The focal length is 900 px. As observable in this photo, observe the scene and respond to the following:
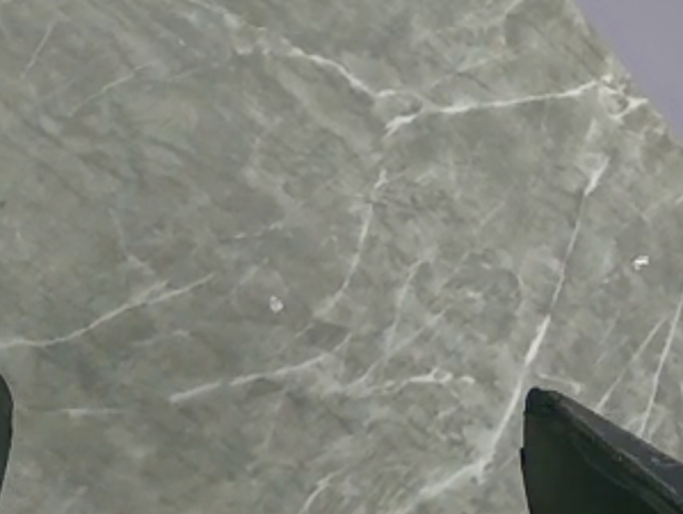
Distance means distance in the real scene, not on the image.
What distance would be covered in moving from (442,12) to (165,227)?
7.92 inches

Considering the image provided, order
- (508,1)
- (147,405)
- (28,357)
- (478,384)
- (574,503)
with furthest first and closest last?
(508,1) > (478,384) > (147,405) > (28,357) > (574,503)

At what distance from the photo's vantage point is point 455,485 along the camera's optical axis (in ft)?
1.487

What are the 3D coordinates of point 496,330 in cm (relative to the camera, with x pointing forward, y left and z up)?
(48.0, -8.2, -3.9)

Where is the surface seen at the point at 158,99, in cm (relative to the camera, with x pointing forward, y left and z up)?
(38.8, 8.0, 6.8)

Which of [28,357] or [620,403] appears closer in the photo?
[28,357]

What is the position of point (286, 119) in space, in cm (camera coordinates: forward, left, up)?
(42.3, 2.6, 6.4)

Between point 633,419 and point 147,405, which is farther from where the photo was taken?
point 633,419

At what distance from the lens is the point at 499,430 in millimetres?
473

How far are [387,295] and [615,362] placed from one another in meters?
0.167

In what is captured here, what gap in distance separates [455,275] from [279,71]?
138 mm

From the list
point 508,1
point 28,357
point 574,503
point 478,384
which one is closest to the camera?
point 574,503

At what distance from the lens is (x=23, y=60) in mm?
358

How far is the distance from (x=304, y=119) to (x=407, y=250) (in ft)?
0.274

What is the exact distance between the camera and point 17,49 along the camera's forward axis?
1.170 feet

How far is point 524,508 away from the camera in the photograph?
0.476m

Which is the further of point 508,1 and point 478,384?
point 508,1

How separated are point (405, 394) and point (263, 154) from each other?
0.136 metres

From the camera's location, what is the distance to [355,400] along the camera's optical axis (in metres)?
0.426

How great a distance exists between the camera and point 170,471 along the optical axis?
1.217ft

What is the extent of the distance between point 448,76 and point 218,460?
0.772ft

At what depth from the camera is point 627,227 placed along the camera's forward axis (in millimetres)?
546

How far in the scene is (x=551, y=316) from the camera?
503mm
